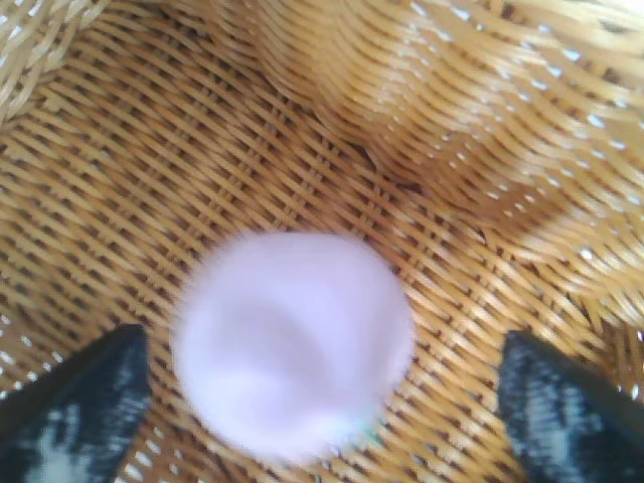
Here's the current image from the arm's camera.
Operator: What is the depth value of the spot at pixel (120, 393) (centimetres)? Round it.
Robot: Approx. 11 cm.
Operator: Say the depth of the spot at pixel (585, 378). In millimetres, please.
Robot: Approx. 96 mm.
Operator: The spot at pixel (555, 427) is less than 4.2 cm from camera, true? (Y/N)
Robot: N.
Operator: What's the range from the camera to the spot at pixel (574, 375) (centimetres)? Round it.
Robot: Approx. 10 cm.
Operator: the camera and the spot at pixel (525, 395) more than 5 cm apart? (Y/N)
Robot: Y.
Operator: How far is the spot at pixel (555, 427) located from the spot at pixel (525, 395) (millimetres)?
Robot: Approx. 11 mm.
